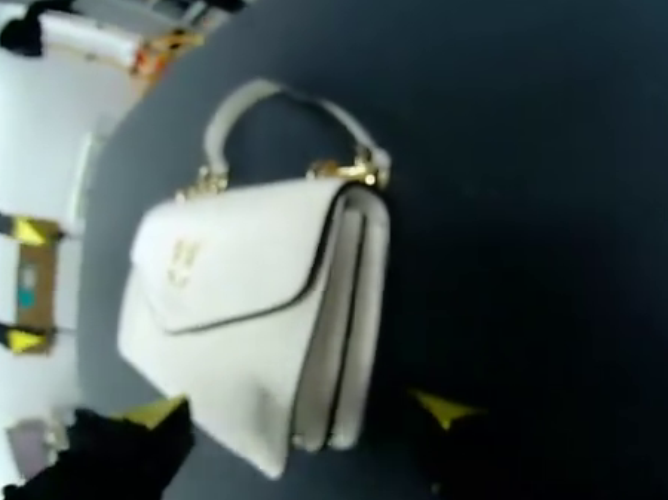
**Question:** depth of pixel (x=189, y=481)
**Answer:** The depth is 8.9 in.

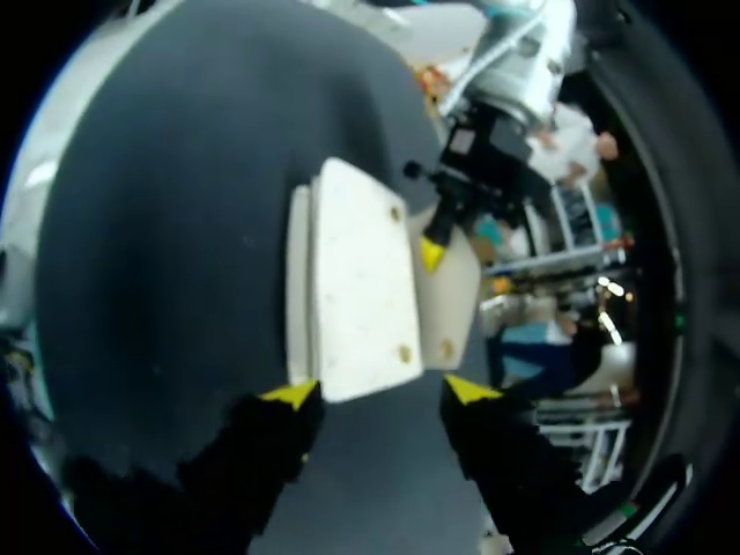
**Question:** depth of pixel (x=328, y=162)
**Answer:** The depth is 7.6 in.

